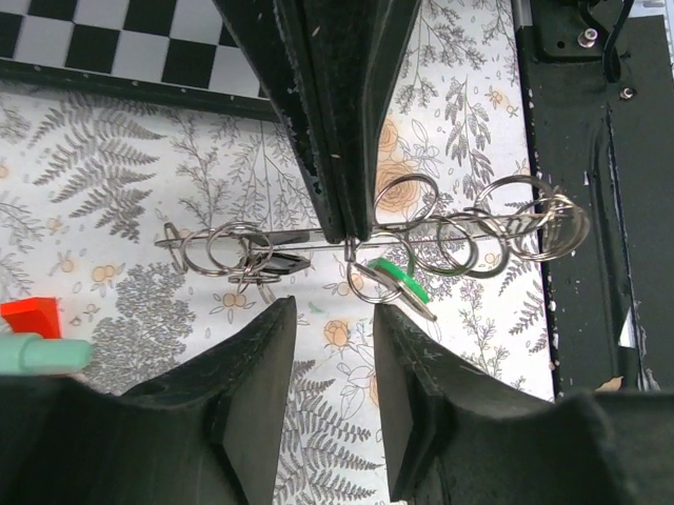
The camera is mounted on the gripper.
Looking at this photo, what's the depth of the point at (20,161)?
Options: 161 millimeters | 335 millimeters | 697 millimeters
335 millimeters
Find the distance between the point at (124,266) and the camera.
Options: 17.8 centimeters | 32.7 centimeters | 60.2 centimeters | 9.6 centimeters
32.7 centimeters
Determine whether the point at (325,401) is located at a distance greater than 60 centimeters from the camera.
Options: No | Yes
No
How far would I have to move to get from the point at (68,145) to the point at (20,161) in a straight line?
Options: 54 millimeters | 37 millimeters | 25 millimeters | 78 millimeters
37 millimeters
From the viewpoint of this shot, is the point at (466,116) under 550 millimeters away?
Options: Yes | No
Yes
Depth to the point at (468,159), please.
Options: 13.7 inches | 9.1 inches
13.7 inches
